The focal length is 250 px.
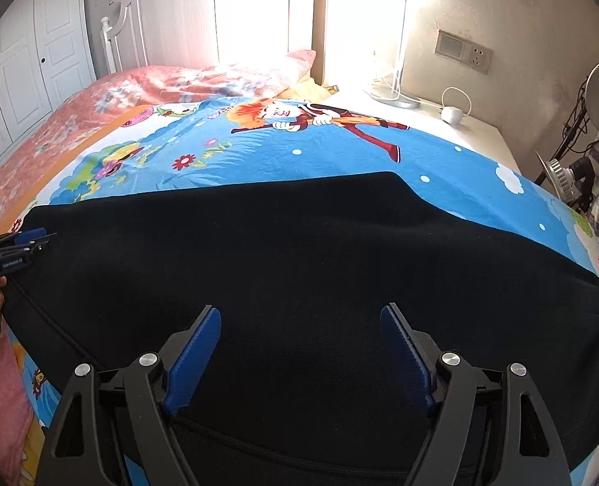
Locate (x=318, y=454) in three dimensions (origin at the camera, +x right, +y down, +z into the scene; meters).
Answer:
(0.011, 0.125, 0.109)

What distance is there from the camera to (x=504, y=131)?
546 millimetres

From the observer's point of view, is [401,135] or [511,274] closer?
[511,274]

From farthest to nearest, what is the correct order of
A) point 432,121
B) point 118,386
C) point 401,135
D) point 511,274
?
point 432,121
point 401,135
point 511,274
point 118,386

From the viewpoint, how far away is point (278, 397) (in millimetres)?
132

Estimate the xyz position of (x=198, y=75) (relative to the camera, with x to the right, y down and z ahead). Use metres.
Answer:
(-0.342, -0.566, 0.660)

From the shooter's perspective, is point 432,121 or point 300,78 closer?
point 432,121

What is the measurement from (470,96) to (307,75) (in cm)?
51.6

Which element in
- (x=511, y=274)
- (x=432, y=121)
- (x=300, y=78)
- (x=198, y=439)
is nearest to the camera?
(x=198, y=439)

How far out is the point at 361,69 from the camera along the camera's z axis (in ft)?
2.115

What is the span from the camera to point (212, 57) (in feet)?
2.524

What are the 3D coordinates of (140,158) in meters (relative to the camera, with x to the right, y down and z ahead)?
(-0.276, -0.147, 0.356)

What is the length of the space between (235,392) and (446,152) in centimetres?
42.0

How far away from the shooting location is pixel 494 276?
16.2 cm

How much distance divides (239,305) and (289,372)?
0.058m

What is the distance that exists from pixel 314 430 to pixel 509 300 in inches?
7.12

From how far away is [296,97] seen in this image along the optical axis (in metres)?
0.565

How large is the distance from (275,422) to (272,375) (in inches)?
1.20

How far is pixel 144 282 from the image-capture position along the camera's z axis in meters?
0.179

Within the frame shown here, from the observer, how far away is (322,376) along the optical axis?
5.34 inches

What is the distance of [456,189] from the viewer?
27.6 centimetres

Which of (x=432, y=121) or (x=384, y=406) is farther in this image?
(x=432, y=121)

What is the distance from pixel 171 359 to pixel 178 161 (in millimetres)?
319
